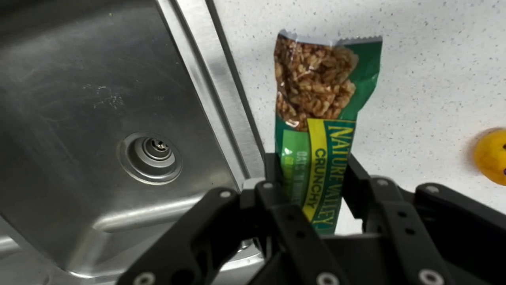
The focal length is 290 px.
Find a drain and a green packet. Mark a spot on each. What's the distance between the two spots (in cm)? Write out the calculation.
Drain: at (148, 153), depth ≈ 55.2 cm
Green packet: at (327, 71), depth ≈ 12.3 cm
Difference in the image plane ≈ 24.2 cm
Depth difference = 55.2 − 12.3 = 42.9 cm
Straight-line distance = √(difference in the image plane² + depth difference²) = √(24.2² + 42.9²) = 49.3 cm
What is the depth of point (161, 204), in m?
0.571
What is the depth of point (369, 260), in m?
0.085
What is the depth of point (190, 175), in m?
0.549
